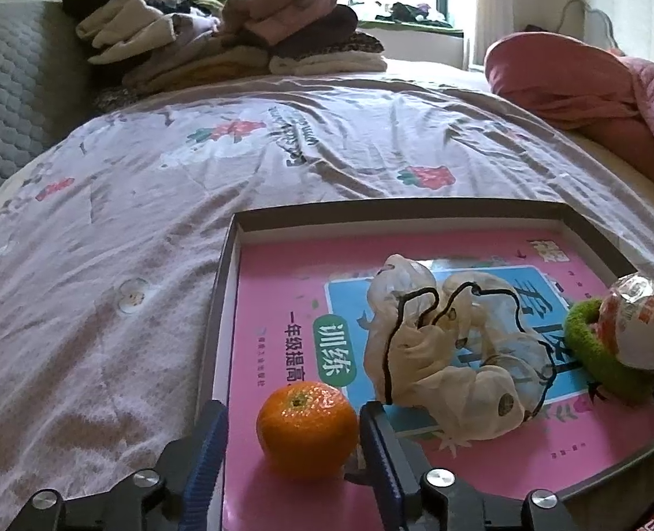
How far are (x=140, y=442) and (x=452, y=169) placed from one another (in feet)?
1.33

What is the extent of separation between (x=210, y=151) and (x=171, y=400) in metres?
0.35

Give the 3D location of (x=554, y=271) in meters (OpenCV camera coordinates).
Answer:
(0.183, -0.002, 0.244)

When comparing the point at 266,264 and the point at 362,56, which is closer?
the point at 266,264

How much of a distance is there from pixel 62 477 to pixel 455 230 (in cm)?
31.9

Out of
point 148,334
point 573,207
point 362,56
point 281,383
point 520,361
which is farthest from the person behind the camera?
point 362,56

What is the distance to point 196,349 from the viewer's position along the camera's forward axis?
19.0 centimetres

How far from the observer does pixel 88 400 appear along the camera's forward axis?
0.15m

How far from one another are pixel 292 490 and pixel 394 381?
0.06 m

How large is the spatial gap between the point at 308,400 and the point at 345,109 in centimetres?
54.0

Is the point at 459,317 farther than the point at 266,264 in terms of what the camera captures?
No

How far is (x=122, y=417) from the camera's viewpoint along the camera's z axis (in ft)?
0.49

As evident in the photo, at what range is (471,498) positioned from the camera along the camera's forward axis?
6.3cm

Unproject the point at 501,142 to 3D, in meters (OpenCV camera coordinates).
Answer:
(0.267, -0.195, 0.478)

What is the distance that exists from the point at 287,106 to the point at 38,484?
2.035 feet

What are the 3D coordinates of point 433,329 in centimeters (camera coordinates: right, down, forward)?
(4.3, 2.5, 13.9)

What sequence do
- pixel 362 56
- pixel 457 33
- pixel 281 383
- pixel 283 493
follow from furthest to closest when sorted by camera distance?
pixel 457 33 → pixel 362 56 → pixel 281 383 → pixel 283 493

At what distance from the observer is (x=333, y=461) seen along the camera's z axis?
12.3cm

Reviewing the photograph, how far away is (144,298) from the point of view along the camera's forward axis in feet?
0.72

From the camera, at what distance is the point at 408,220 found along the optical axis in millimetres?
277

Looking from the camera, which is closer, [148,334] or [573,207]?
[148,334]

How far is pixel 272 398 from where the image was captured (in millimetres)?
133

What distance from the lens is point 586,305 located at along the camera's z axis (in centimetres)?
18.7
